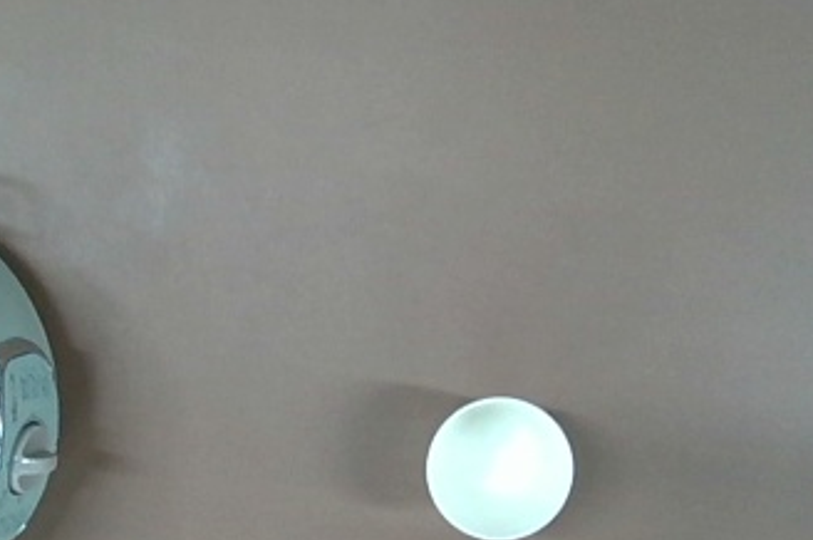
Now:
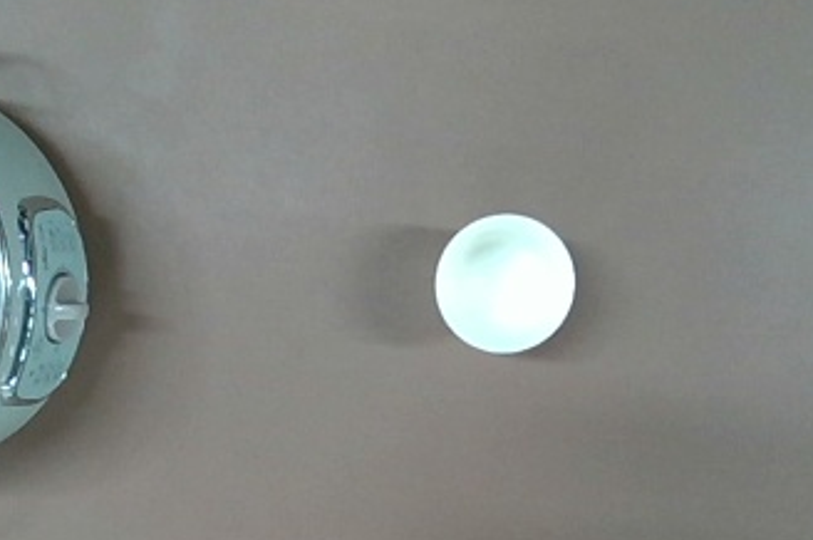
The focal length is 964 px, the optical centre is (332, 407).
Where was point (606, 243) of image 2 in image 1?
[606, 416]
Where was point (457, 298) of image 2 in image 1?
[449, 484]
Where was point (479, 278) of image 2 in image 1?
[474, 459]
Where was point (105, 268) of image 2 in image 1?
[79, 405]
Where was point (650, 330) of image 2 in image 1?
[645, 509]
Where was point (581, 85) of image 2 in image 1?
[588, 253]
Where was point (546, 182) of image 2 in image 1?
[546, 349]
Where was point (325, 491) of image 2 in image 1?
out of view
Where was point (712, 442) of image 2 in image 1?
out of view
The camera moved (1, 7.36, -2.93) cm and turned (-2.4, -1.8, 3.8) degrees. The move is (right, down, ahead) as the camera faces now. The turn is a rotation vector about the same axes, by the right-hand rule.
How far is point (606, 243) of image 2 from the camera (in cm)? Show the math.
In image 1: (606, 416)
Lens distortion: small
Without the rotation = (606, 416) rotated by (2.4, 1.8, -3.8) degrees = (638, 356)
Parallax in y = 356 − 243 = 113 px
Pixels from centre = 356 − 407 = -51 px
Depth = (focal length × move down − pixels from centre × move ahead) / parallax = (964 × 7.36 − (-51) × (-2.93)) / 113 = (7095.04 − 149.43) / 113 = 6945.61 / 113 = 61.5 cm
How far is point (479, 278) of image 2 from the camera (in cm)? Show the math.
In image 1: (474, 459)
Lens distortion: small
Without the rotation = (474, 459) rotated by (2.4, 1.8, -3.8) degrees = (507, 408)
Parallax in y = 408 − 278 = 130 px
Pixels from centre = 408 − 407 = 1 px
Depth = (focal length × move down − pixels from centre × move ahead) / parallax = (964 × 7.36 − 1 × (-2.93)) / 130 = (7095.04 − (-2.93)) / 130 = 7097.97 / 130 = 54.6 cm
